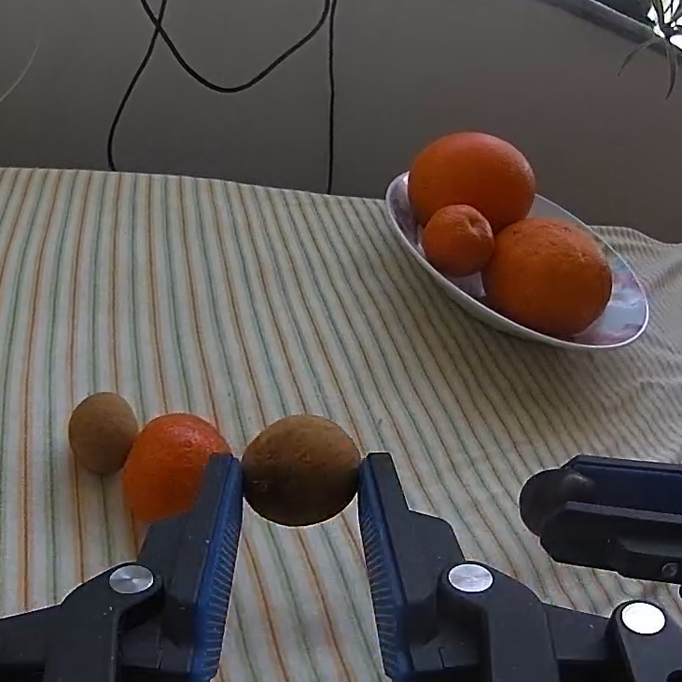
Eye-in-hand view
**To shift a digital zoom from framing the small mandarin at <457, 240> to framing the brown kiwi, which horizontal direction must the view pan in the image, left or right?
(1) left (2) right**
(1) left

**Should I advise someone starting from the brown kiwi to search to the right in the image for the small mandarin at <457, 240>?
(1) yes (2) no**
(1) yes

